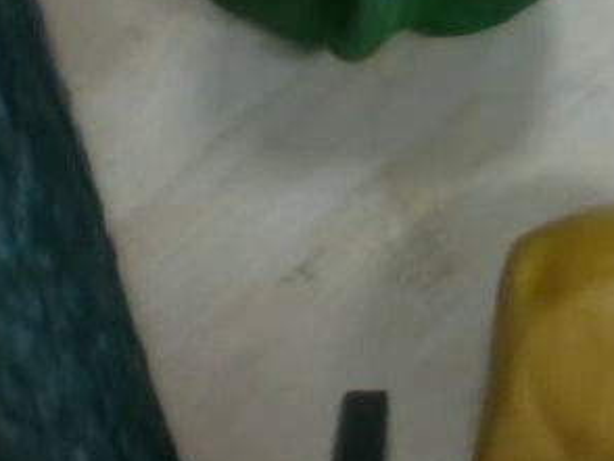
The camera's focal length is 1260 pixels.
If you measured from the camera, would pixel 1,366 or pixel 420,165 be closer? Pixel 1,366
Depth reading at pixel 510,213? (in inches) 10 inches
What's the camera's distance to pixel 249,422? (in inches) 10 inches
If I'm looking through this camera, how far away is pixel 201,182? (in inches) 10 inches
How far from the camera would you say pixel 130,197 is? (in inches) 10 inches
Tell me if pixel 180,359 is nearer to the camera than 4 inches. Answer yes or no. No
